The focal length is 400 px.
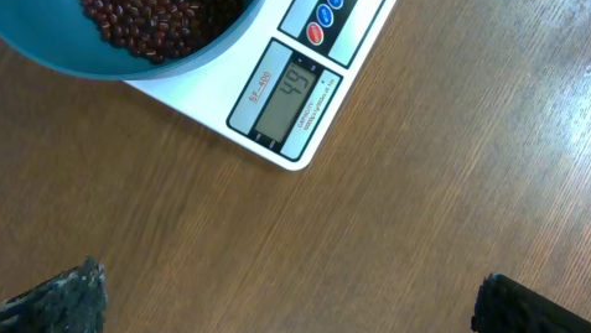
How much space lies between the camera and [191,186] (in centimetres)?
29.0

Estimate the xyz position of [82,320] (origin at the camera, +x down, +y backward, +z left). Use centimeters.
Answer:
(3.3, -8.7, 4.6)

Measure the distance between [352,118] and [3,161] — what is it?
258mm

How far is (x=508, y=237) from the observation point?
286 millimetres

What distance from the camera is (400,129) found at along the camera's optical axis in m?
0.289

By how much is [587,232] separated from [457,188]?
97 millimetres

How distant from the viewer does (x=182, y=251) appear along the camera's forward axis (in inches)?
11.39

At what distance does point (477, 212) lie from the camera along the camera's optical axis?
0.286 m

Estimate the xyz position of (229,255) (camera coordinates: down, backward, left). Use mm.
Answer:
(63, -289, 47)

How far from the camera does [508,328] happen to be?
8.7 centimetres

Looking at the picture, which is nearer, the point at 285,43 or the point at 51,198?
the point at 285,43

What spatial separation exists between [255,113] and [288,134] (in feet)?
0.085

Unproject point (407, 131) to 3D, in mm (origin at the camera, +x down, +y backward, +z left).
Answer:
(-25, -289, -80)

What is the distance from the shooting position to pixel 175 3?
25.0 cm

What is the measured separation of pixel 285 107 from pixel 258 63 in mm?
34

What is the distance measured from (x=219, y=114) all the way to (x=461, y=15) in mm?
190

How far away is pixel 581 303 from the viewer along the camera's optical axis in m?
0.284

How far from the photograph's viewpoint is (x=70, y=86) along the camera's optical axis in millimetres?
294

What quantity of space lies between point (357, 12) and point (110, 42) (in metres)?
0.165
